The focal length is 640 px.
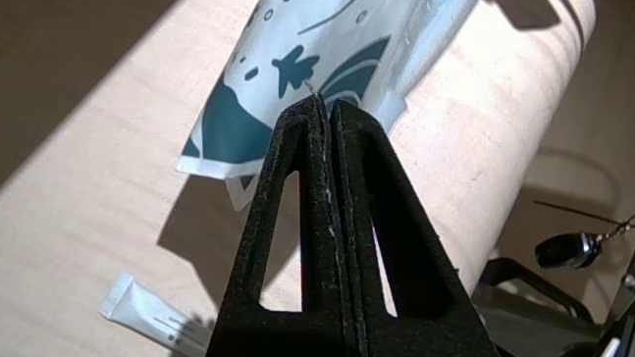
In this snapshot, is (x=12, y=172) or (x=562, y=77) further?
(x=562, y=77)

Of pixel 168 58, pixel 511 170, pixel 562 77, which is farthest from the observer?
pixel 562 77

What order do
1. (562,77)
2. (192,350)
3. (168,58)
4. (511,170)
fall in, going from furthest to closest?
(562,77)
(511,170)
(168,58)
(192,350)

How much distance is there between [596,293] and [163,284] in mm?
919

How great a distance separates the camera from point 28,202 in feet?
0.882

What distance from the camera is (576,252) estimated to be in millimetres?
594

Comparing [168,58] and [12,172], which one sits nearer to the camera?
[12,172]

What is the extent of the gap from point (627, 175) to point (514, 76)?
3.696ft

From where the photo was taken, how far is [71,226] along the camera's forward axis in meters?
0.270

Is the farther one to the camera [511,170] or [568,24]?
[568,24]

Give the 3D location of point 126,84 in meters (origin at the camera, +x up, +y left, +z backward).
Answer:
(0.045, 0.092, -0.302)

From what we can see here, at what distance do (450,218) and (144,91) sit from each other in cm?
16.1

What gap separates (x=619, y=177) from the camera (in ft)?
4.440

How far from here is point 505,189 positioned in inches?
13.53

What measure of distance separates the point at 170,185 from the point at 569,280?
35.06 inches

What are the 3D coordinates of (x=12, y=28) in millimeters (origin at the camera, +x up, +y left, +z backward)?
(72, 147, -297)

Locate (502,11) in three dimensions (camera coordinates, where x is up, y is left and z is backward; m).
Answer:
(0.100, -0.110, -0.382)

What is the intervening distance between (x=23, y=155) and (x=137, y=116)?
5.4 centimetres

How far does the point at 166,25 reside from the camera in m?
0.320

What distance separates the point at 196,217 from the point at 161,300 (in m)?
0.042

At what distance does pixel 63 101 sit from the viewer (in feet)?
0.951

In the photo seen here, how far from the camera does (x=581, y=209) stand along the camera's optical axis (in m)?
1.299

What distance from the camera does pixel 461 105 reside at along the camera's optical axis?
13.73 inches
